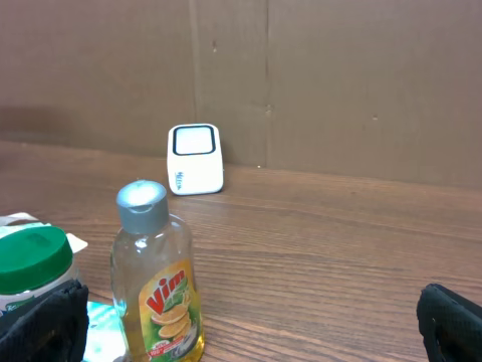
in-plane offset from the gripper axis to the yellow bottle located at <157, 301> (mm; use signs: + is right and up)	(-74, -101)
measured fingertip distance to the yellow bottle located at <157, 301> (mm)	160
